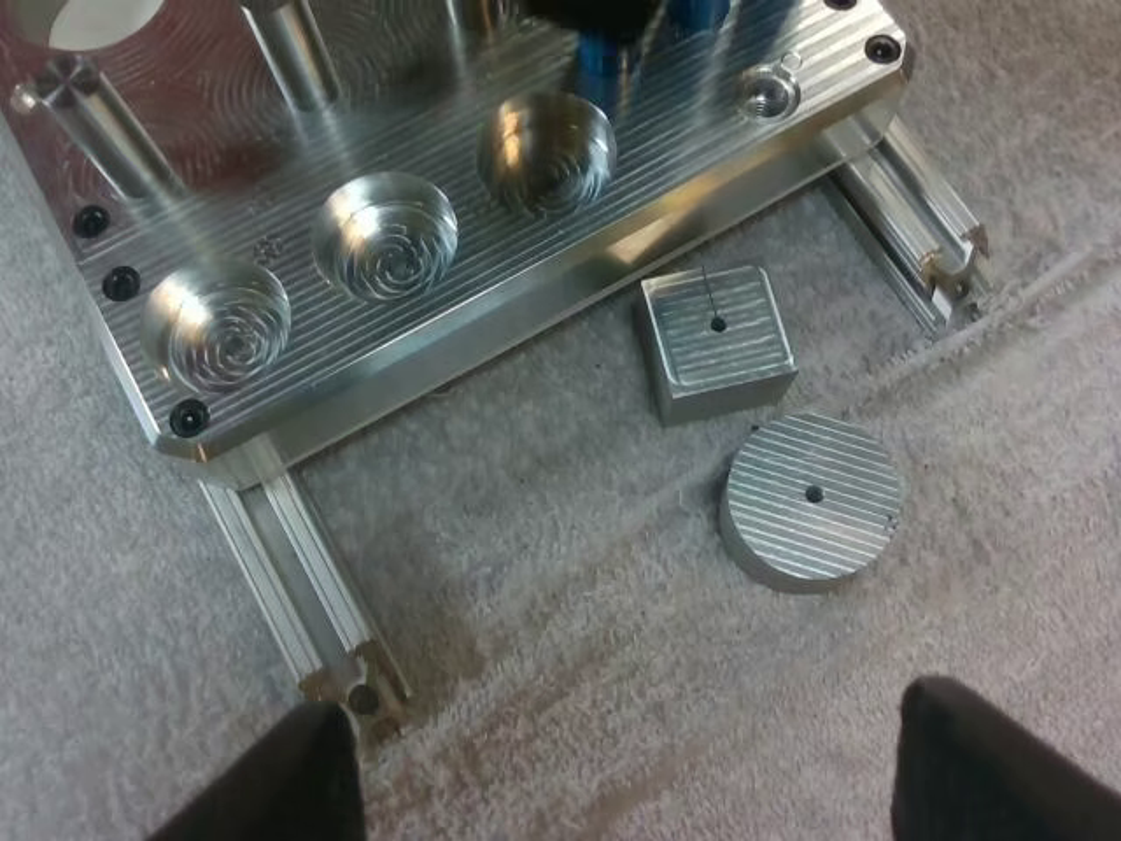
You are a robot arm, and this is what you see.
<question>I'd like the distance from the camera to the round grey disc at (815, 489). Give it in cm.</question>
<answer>Estimated at 30.5 cm.</answer>
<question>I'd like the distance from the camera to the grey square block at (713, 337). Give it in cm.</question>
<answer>Estimated at 31.9 cm.</answer>
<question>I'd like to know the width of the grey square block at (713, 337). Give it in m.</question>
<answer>I'd put it at 0.041 m.</answer>
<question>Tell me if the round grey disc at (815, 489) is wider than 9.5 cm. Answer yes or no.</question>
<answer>No</answer>
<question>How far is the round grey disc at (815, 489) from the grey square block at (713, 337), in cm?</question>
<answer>About 5.4 cm.</answer>
